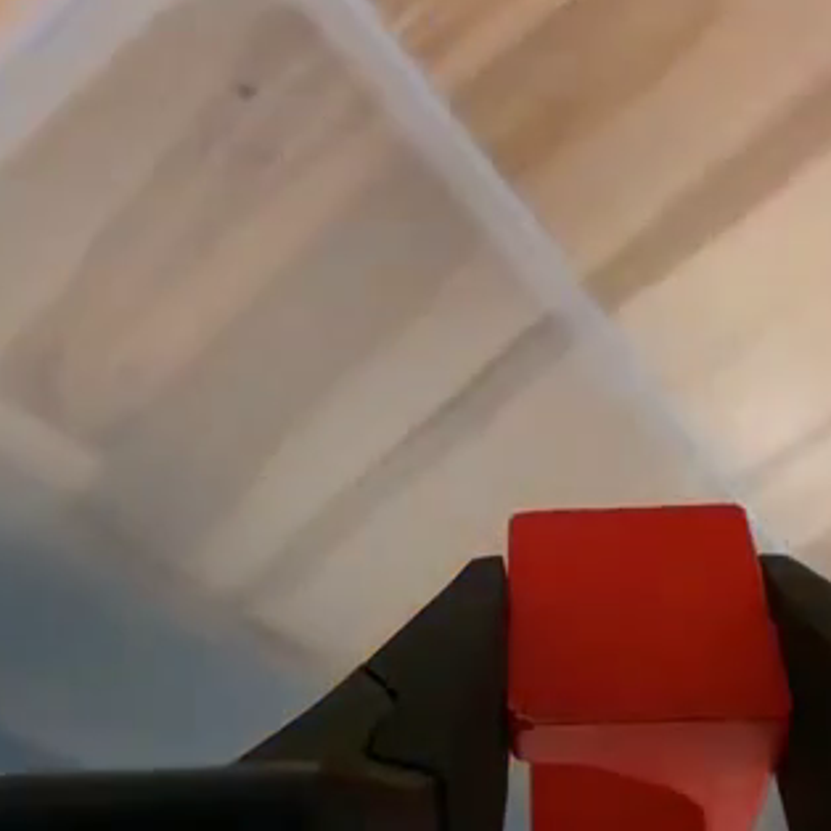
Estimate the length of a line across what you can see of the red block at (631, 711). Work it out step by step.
Actual size ~ 2.8 cm
Edge pixels: (512, 717), (790, 704)
Apparent size = sqrt((790 - 512)**2 + (717 - 704)**2) = 278 px
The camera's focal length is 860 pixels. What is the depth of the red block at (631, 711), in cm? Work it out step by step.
Distance = focal length * actual size / apparent size = 860 * 2.8 / 278 = 8.7 cm
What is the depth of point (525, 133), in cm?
17.6
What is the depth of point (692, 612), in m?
0.096
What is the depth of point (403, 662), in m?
0.077
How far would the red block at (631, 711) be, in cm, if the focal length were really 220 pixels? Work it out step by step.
Distance = focal length * actual size / apparent size = 220 * 2.8 / 278 = 2.2 cm
